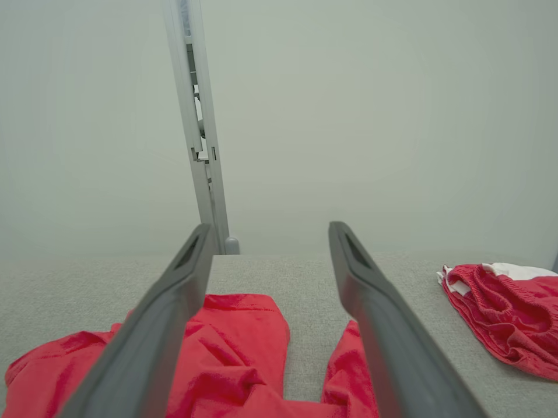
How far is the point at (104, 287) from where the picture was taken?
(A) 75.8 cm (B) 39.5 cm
B

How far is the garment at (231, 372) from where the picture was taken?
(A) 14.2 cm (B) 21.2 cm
B

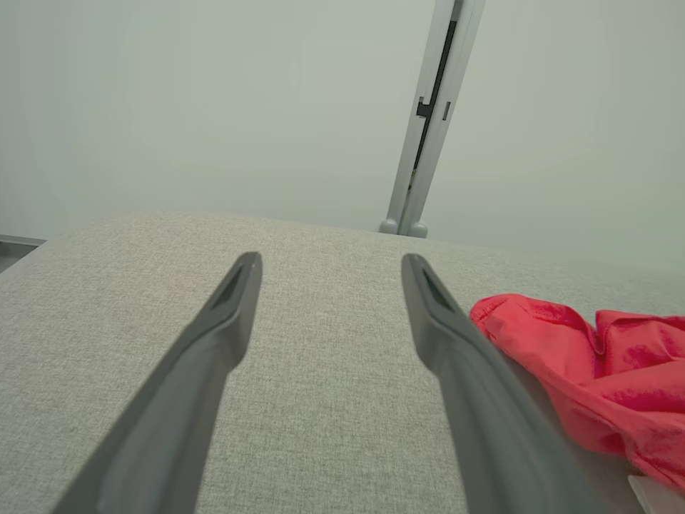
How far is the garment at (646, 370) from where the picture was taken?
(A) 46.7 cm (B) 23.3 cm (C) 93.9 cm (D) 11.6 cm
B

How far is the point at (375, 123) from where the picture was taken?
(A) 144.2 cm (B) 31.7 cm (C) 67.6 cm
C

